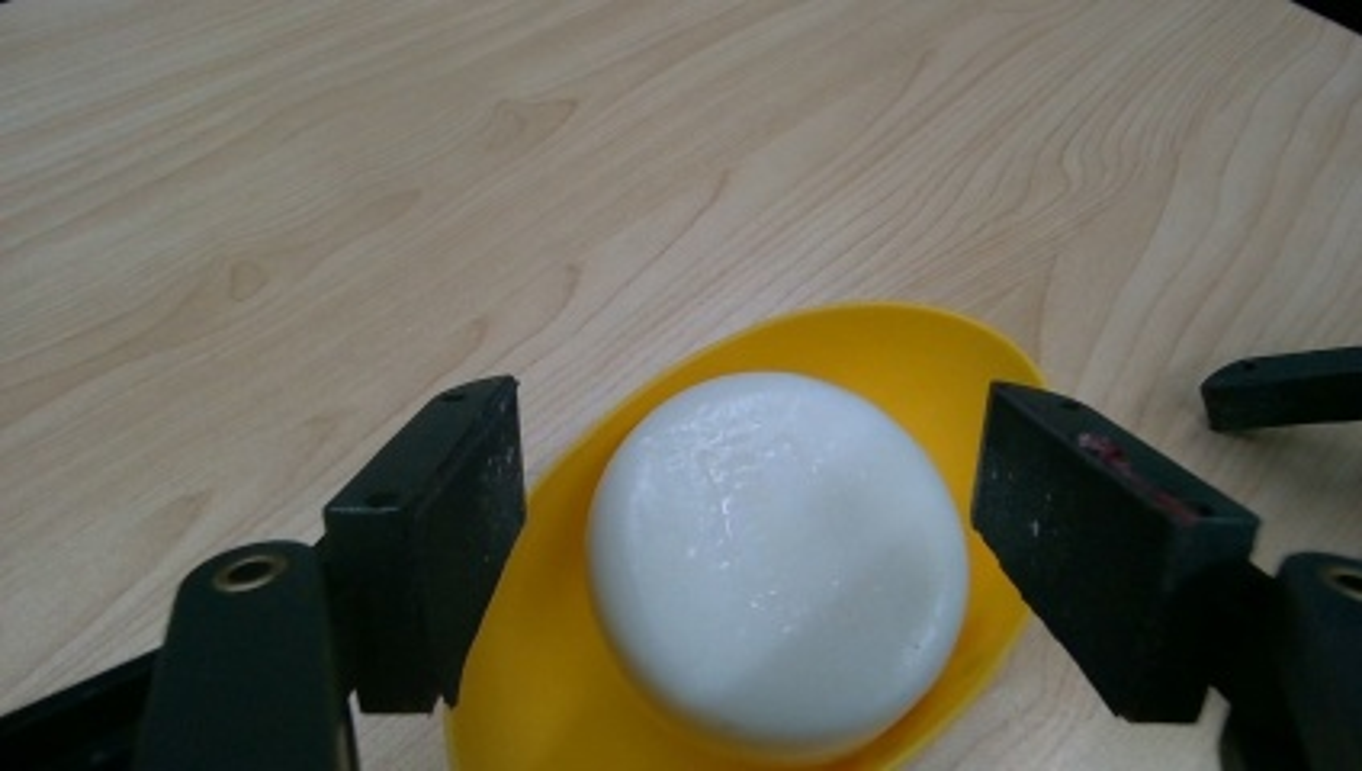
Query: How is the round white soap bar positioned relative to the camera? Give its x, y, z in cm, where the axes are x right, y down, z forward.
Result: (1.6, 2.5, 11.1)
